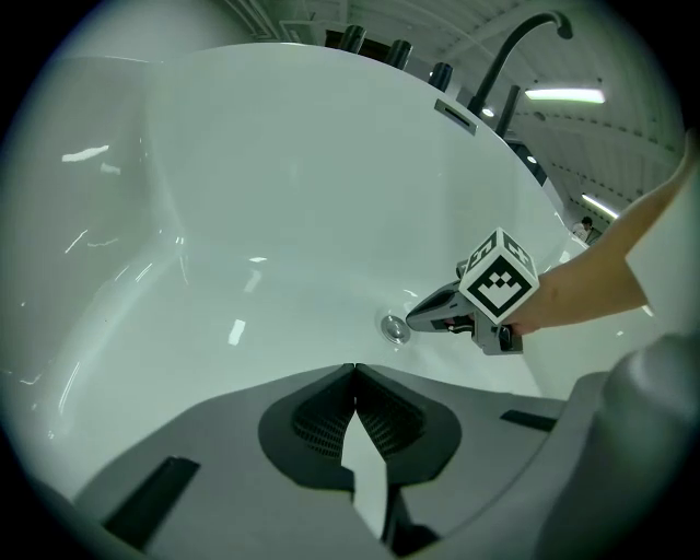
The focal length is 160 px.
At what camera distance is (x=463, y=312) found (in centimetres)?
20.6

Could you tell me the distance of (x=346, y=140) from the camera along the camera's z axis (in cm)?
27.8

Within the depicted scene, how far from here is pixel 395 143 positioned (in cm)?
28.9

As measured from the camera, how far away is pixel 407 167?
322mm

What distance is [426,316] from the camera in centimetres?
25.4

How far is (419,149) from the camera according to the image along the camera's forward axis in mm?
297

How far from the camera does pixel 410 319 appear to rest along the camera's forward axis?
0.277m

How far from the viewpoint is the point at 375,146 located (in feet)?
0.948

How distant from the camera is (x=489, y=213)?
14.14 inches
